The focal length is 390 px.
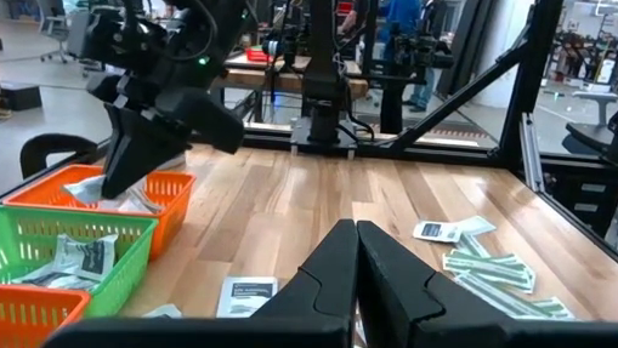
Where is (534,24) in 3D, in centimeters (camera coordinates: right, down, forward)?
(38.7, -25.6, 65.4)

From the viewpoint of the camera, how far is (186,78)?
12.74 inches

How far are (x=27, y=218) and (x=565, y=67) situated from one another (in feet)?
14.800

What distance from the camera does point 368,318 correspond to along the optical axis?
85 mm

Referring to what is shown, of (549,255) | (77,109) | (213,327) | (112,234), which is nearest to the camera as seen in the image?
(213,327)

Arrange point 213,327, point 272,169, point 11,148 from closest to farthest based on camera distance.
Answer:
point 213,327, point 272,169, point 11,148

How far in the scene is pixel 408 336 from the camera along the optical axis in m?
0.061

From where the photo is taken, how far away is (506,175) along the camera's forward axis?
0.714 m

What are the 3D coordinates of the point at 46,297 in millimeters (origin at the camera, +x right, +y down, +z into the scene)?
(-175, 83, 267)

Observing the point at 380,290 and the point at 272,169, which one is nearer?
the point at 380,290

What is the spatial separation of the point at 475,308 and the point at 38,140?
2.292 ft

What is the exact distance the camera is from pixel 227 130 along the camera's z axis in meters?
0.308

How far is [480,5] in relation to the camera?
4042 mm

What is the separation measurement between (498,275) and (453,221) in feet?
0.421

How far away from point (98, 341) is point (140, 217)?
378 mm

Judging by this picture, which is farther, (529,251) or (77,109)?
(77,109)

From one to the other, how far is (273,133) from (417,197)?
0.334 m

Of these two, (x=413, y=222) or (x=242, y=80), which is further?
(x=242, y=80)

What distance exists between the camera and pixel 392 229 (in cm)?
50.3

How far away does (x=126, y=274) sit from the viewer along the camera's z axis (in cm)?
33.8

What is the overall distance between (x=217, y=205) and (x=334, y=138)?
0.304 metres

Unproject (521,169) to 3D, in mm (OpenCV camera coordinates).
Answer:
(398, -9, 717)

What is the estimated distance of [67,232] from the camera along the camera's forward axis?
386mm
